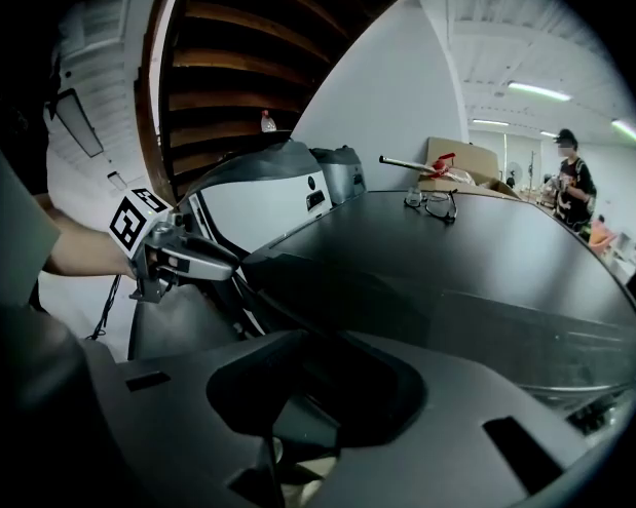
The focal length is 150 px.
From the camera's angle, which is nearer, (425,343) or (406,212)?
(425,343)

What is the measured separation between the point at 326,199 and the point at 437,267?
0.601 meters

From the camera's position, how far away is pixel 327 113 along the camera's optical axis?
1.153 m

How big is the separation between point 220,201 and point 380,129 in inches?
53.92

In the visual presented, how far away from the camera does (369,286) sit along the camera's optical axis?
5.13 inches

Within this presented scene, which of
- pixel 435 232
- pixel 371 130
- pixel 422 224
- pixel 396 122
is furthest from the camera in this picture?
pixel 371 130

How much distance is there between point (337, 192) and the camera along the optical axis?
98.5 cm

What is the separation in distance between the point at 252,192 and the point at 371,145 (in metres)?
1.279

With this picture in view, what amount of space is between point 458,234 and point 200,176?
1.852 m

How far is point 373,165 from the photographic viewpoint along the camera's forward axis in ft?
4.120

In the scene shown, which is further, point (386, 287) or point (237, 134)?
point (237, 134)

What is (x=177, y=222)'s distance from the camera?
19.4 cm

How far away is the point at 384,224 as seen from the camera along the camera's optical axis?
226 millimetres

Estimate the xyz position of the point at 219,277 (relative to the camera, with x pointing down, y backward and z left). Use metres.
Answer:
(0.033, -0.193, 0.137)

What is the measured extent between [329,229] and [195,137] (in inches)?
52.98

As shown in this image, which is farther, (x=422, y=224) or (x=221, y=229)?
(x=221, y=229)

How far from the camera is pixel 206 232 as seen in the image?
1.718 feet

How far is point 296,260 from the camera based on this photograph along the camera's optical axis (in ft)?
0.604

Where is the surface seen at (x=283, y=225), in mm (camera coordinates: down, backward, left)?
(-90, -474, 110)

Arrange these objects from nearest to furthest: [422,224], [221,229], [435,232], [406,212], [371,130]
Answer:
[435,232] → [422,224] → [406,212] → [221,229] → [371,130]

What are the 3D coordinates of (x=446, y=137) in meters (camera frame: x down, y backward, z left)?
(-0.912, -0.814, -0.998)

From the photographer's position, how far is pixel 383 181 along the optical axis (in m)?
1.286

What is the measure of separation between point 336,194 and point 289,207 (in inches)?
24.19
